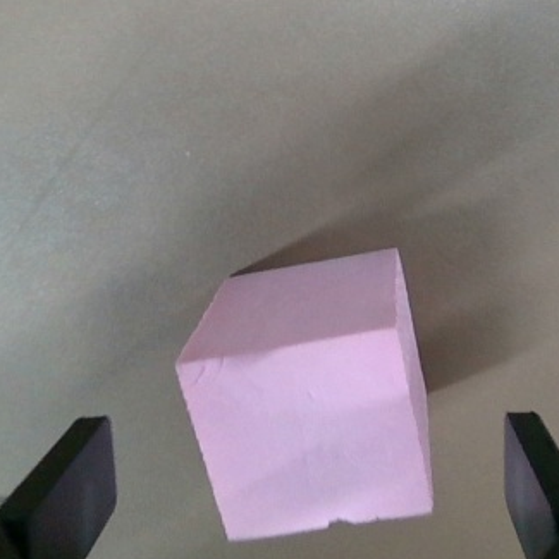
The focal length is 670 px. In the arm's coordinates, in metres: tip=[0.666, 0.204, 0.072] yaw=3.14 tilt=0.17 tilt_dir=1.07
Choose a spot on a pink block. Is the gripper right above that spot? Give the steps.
Pink block: at (308, 394)
Spot straight below the gripper: (316, 400)
Offset right in the image: about -0.002 m
Offset up in the image: about 0.001 m
Image right, in the arm's axes = (cos(yaw), sin(yaw)) = (cos(3.14), sin(3.14)) = (-1.000, 0.002)
Image up, in the arm's axes = (-sin(yaw), cos(yaw)) = (-0.002, -1.000)
Move = offset right * image right + offset up * image up = -0.002 * (-1.000, 0.002) + 0.001 * (-0.002, -1.000) = (0.002, -0.001) m
Goal = tip + move = (0.666, 0.204) + (0.002, -0.001) = (0.668, 0.203) m
Distance to move = sqrt(0.002^2 + (-0.001)^2) = 0.002 m
Lined up (within 0.02 m)? 0.002 < 0.02, so yes
